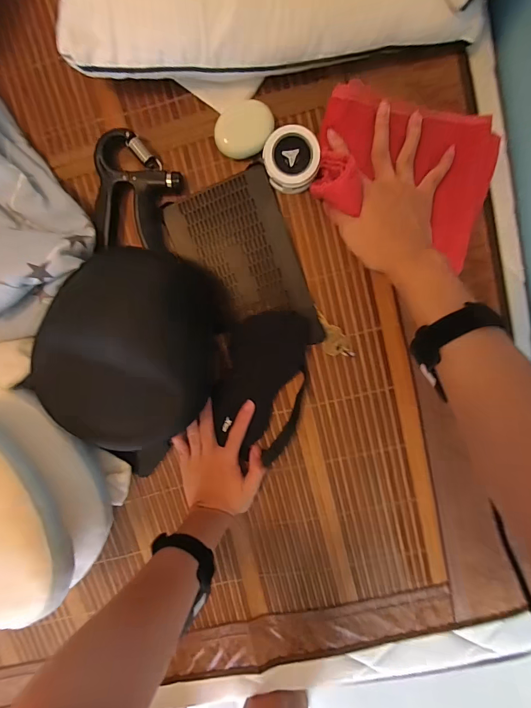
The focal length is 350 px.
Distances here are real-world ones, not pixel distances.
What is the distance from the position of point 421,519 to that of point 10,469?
1.537ft

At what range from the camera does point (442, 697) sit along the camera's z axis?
3.291 feet

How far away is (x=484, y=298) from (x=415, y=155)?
0.18m

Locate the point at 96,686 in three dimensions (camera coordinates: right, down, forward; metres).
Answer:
(-0.112, 0.220, 0.234)

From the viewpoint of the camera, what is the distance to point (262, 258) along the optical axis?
1.333 feet

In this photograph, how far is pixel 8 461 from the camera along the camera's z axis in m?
0.34

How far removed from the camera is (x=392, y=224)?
0.34 m

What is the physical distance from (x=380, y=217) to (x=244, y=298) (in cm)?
16.8

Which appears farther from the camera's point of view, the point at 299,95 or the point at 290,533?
the point at 290,533

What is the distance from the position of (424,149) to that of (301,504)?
437 mm

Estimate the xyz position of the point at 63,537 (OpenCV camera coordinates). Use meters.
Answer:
(-0.209, 0.190, 0.366)

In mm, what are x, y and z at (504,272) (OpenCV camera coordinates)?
(279, -96, 413)

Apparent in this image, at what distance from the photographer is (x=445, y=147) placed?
1.220 ft

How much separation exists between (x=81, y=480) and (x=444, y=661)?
57.6 centimetres

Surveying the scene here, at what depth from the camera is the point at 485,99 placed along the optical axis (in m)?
0.40

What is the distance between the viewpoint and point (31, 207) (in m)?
0.36

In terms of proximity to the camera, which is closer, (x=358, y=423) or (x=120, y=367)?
(x=120, y=367)

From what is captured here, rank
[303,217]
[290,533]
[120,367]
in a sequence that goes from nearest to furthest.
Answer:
[120,367]
[303,217]
[290,533]

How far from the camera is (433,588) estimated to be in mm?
470

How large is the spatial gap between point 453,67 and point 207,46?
10.22 inches

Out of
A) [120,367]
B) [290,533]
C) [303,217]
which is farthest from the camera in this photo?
[290,533]

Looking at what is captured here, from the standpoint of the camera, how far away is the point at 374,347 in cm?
42.2

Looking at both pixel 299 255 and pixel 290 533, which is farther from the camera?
pixel 290 533
